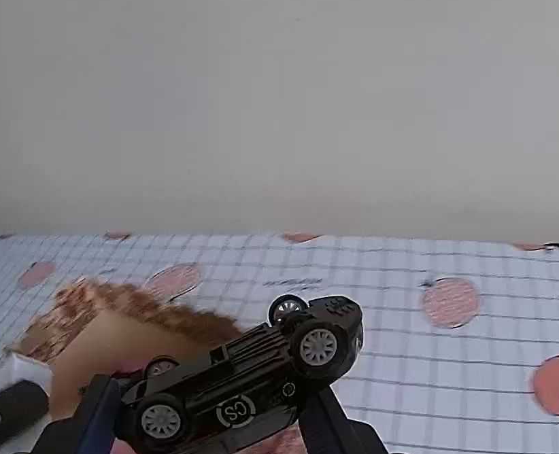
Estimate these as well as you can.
Operator: How far from the camera would you say the black toy car at (245, 379) is? Give it in mm. Digits only.
Robot: 100
Operator: How far from the camera would you say the surface at (517, 37) is? Give it in mm. Digits only.
Robot: 351
Operator: How far from the camera would you say the surface at (195, 382) is? Give it in mm. Digits only.
Robot: 101
Operator: How far from the camera would you say the surface at (154, 395) is? Give it in mm. Digits only.
Robot: 96
Operator: How far from the camera would you say the surface at (413, 111) is? Give it in mm. Digits only.
Robot: 431
Operator: How far from the camera would you say the surface at (440, 274) is? Give it in mm. Digits only.
Robot: 433
